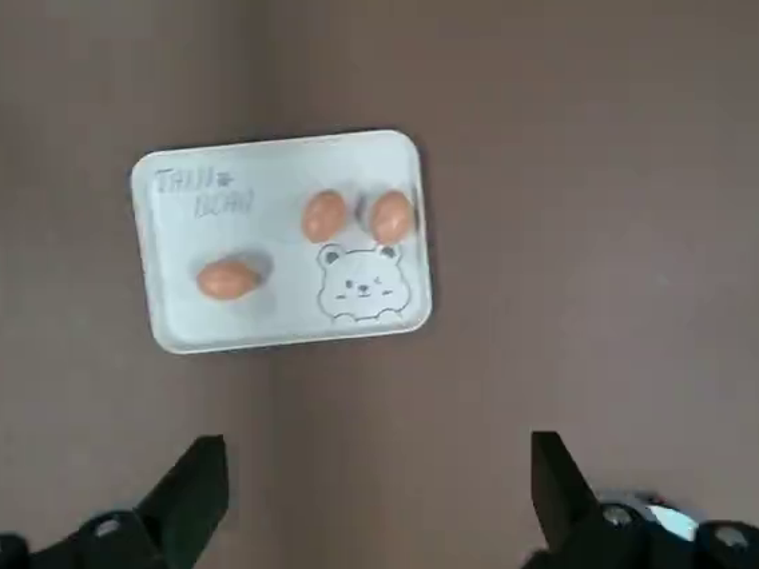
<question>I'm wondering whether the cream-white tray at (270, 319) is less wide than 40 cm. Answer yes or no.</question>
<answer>yes</answer>
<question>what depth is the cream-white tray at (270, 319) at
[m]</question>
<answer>approx. 0.576 m</answer>
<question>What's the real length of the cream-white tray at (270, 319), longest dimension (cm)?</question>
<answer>approx. 31.6 cm</answer>
